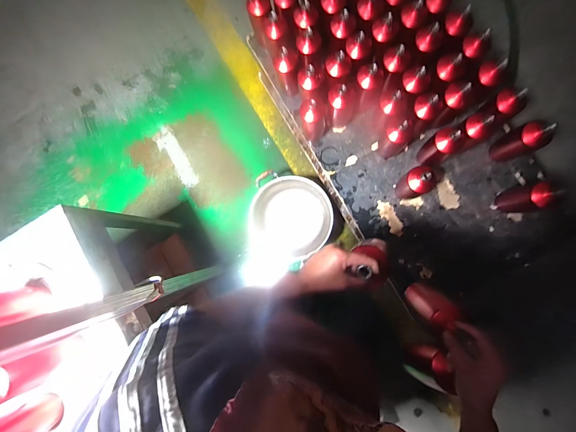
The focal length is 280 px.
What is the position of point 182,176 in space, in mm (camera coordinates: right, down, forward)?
(-537, -204, 1422)

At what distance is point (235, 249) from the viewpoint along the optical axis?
1.344 metres

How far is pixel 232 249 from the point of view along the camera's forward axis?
1348mm

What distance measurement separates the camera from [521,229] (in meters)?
0.911

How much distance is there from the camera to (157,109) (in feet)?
4.793

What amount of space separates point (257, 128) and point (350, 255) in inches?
42.89

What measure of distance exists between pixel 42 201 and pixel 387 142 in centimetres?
174.6

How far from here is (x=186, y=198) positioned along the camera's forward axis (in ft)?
4.638

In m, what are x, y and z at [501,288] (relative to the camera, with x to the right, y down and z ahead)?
(0.789, 0.268, 1.030)

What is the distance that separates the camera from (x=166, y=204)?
1415 mm

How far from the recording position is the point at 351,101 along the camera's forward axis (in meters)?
0.937

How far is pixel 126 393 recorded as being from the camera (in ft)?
0.558

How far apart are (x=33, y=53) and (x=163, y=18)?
2.450 feet

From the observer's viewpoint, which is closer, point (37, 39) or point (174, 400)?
point (174, 400)

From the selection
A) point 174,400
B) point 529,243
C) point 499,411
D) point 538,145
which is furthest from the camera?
point 499,411

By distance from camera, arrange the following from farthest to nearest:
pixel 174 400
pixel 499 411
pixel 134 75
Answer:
pixel 134 75
pixel 499 411
pixel 174 400

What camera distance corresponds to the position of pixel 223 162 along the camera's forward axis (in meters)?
1.401

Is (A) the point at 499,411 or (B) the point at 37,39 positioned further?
(B) the point at 37,39

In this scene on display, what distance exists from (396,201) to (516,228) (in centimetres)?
39.2

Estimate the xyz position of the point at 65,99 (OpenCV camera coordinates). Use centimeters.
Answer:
(-121.5, -63.7, 151.9)

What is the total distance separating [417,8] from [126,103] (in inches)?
55.42

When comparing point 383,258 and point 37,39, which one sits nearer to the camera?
point 383,258

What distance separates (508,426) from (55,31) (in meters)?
2.949
